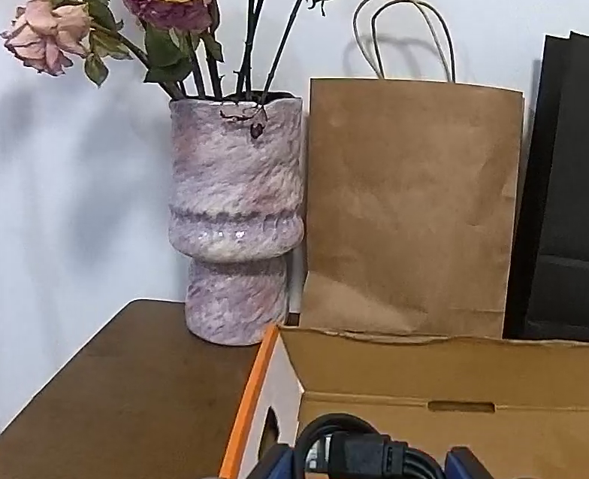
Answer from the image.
> i need the depth for the surface at (116, 132)
(A) 0.316 metres
(B) 0.627 metres
(C) 1.243 metres
(B)
> Figure out the depth difference between the surface at (511, 283) and the closer surface at (546, 164)
(A) 0.186 metres
(B) 0.087 metres
(B)
> Of the surface at (587, 142) and the surface at (421, 69), which sits deeper in the scene?
(A) the surface at (587, 142)
(B) the surface at (421, 69)
(B)
> i need the depth for the surface at (508, 122)
(A) 1.010 metres
(B) 0.483 metres
(B)
> Measure the straight-line distance from the surface at (546, 164) to the surface at (587, 142).
(A) 0.076 metres
(B) 0.042 metres
(B)
> Quick one: depth of the surface at (504, 331)?
(A) 1.114 metres
(B) 0.525 metres
(C) 0.247 metres
(B)
> Next, the distance between the surface at (116, 132) and the surface at (508, 122).
(A) 0.883 metres
(B) 0.426 metres
(B)
> Length of the straight line joining the surface at (511, 283) and the surface at (421, 69)?
(A) 0.031 metres
(B) 0.233 metres
(C) 0.119 metres
(D) 0.061 metres
(B)
